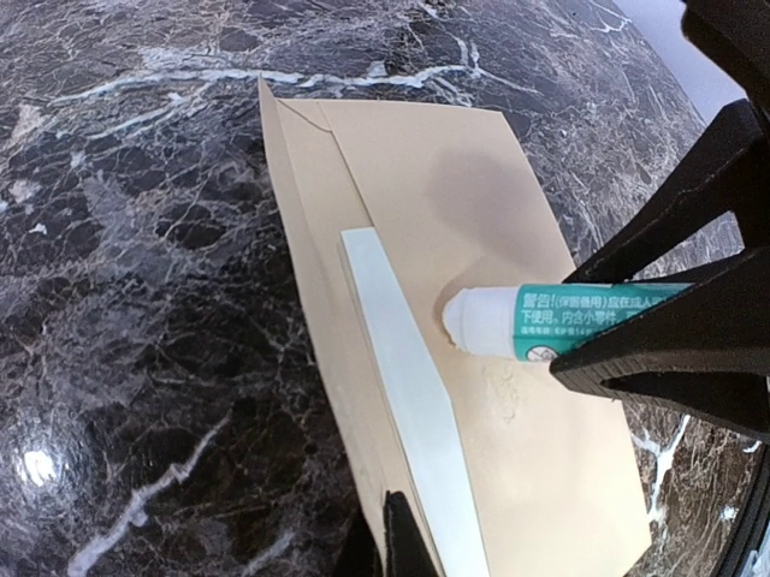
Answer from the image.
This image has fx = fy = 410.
Is a small leftward camera yaw a good way to centre the teal-labelled glue stick at <527, 321>?
Answer:
no
To centre the teal-labelled glue stick at <527, 321> in a zoomed-in view, which direction should the image itself be dragged, left or right?
Answer:
left
